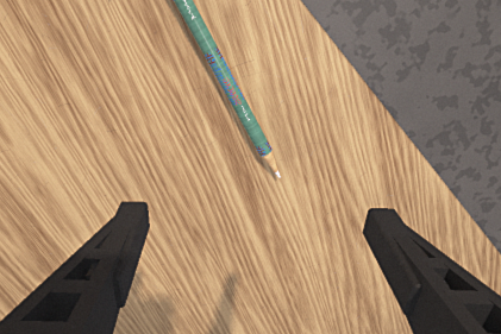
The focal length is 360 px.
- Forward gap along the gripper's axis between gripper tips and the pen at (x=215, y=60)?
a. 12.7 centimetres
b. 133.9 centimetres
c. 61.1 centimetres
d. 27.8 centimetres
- a
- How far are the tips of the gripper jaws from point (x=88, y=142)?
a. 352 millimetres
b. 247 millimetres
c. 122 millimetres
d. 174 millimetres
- d
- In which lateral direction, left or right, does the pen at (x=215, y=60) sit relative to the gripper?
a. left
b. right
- a
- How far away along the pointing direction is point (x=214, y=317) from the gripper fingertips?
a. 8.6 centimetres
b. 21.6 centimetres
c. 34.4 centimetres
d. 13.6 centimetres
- d
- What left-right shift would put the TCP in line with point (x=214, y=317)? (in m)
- left by 0.020 metres
